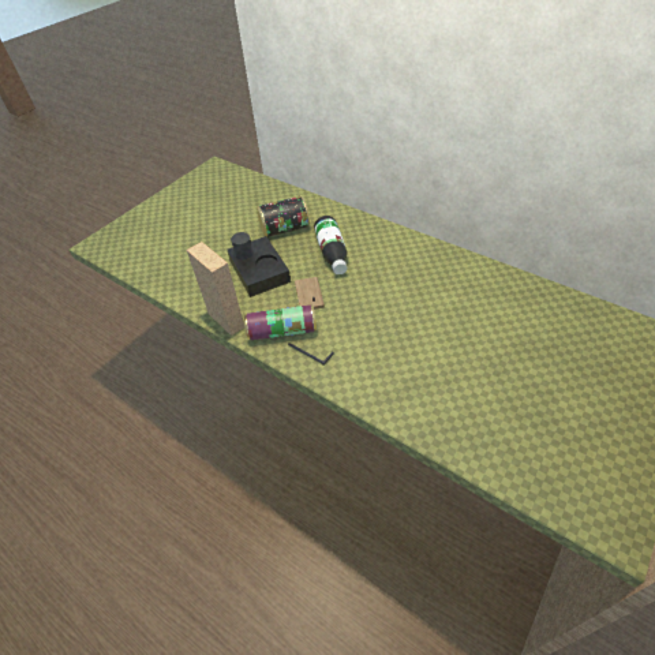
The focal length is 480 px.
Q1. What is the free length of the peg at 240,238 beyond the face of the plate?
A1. 43 millimetres

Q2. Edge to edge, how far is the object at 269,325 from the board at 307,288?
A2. 24 millimetres

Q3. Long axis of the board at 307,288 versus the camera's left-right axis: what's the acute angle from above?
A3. 79°

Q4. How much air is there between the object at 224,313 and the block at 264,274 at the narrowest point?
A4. 58 millimetres

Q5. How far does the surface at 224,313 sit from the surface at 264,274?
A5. 151 millimetres

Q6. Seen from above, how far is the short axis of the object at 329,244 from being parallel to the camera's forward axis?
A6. 78°

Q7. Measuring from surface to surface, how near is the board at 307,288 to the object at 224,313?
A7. 117 millimetres

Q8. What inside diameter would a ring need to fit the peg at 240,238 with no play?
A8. 41 millimetres

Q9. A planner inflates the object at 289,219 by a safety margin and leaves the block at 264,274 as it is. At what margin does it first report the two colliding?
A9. 17 millimetres

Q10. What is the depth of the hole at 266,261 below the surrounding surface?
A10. 9 millimetres

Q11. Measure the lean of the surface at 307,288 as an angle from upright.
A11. 89°

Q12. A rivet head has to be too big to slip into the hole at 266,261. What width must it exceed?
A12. 48 millimetres

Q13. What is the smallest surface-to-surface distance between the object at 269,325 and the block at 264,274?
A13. 81 millimetres

